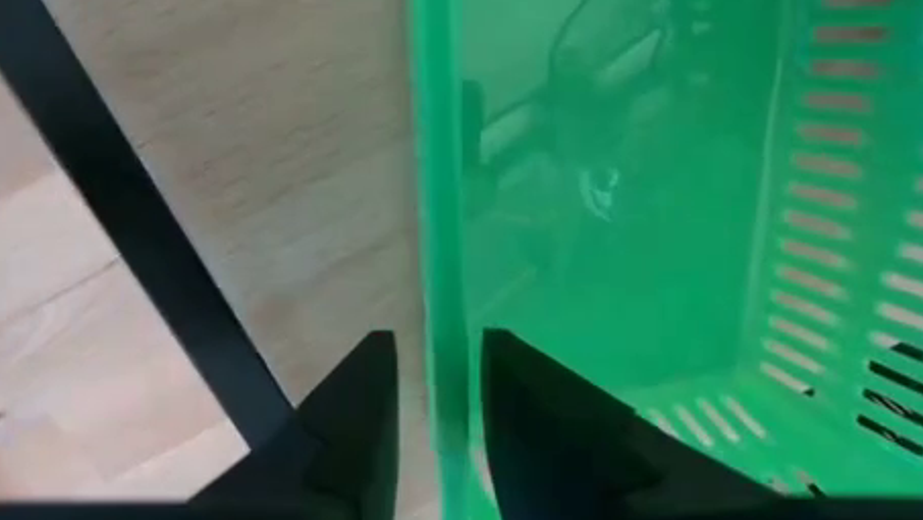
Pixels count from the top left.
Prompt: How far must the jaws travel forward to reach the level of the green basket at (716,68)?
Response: About 6.6 cm

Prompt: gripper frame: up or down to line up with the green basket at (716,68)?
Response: Up

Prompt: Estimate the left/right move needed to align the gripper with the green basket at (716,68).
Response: 7.3 cm right

